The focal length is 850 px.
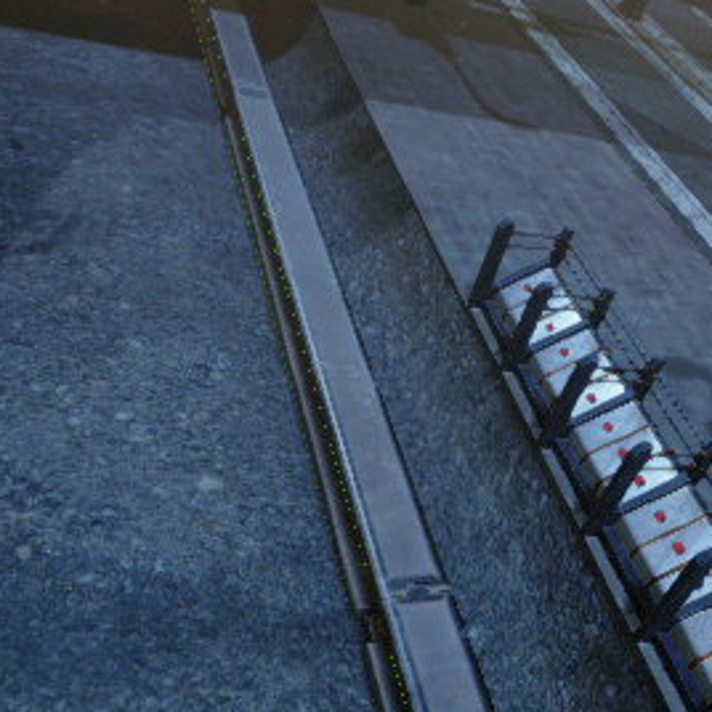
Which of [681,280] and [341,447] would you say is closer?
[341,447]

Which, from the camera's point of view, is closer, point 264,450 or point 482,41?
point 264,450

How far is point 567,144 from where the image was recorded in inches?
613

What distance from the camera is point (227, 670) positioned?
7.50 meters

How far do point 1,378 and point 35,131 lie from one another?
5291 mm

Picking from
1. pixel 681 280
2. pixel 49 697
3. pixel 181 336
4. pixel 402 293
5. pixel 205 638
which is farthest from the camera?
pixel 681 280

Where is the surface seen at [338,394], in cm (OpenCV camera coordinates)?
(-12, 45, 944)

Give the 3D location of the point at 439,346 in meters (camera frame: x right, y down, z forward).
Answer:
(1.12, -0.09, 10.76)

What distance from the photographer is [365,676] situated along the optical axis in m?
7.69

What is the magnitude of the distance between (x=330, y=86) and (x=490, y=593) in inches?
412

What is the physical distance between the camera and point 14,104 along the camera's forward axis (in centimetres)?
1391

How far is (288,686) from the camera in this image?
748 centimetres

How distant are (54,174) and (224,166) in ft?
8.22

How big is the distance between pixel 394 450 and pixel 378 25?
11562 millimetres

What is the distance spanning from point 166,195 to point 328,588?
695cm

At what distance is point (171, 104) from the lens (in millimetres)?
15171

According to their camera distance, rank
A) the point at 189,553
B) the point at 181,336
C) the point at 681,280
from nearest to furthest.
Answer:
the point at 189,553 → the point at 181,336 → the point at 681,280

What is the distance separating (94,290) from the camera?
11.0 m

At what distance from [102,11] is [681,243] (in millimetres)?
11562

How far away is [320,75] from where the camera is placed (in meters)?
16.2

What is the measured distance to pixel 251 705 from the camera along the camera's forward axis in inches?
287

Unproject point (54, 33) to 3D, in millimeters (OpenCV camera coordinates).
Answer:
(-5004, -5501, 16090)

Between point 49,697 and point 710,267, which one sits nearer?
point 49,697
